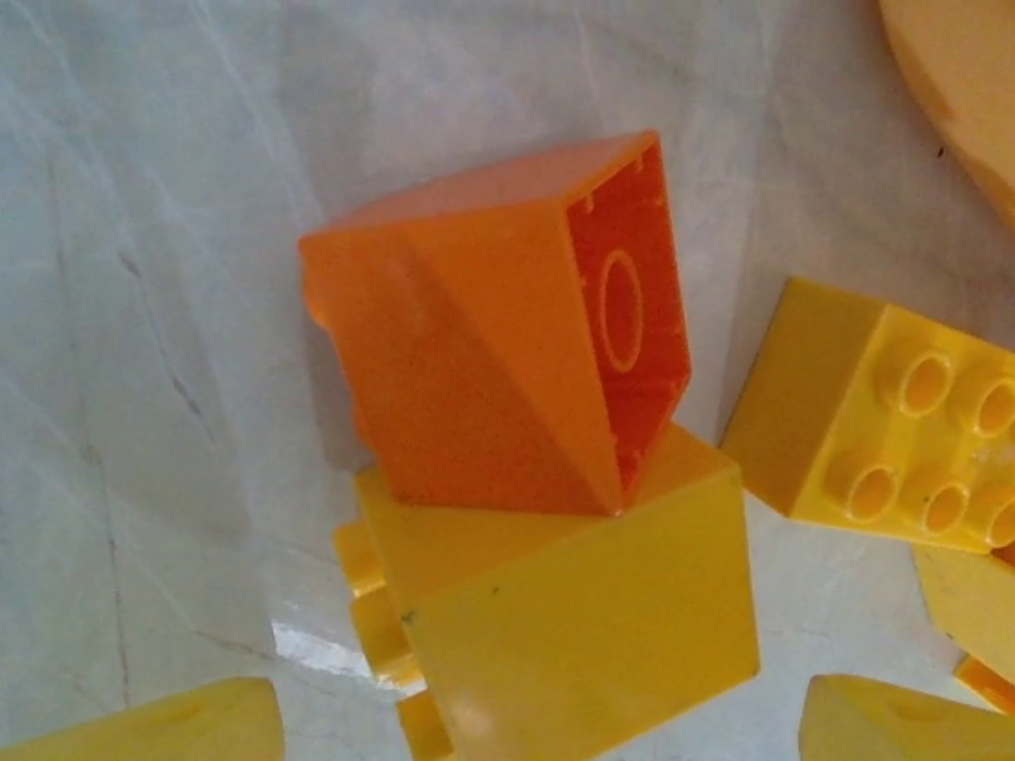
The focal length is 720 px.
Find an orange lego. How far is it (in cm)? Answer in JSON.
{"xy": [498, 303], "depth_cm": 6.4}
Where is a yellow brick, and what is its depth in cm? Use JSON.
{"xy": [558, 633], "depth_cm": 7.6}
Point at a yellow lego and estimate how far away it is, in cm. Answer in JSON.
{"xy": [881, 422], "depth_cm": 9.9}
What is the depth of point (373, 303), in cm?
7.0
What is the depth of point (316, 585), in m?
0.098
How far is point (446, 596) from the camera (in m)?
0.069
